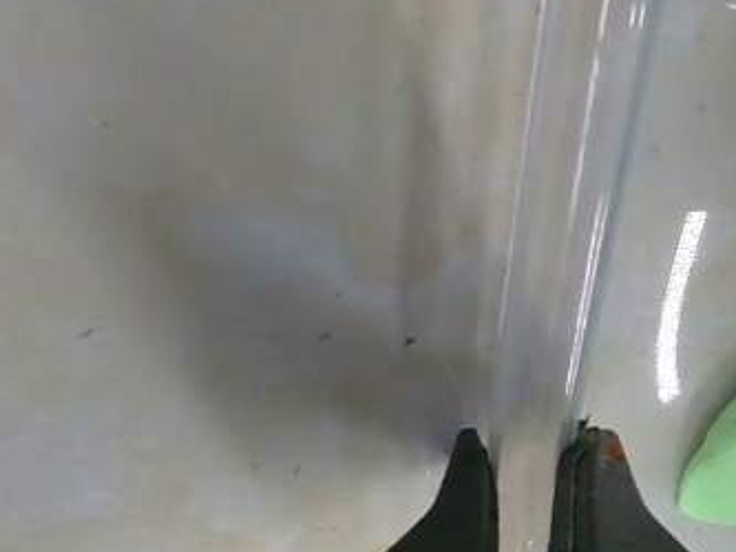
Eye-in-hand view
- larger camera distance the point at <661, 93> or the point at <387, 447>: point at <387, 447>
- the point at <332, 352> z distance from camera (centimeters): 13.2
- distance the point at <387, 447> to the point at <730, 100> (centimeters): 7.1
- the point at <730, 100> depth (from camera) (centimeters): 12.7
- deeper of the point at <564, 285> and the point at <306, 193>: point at <564, 285>
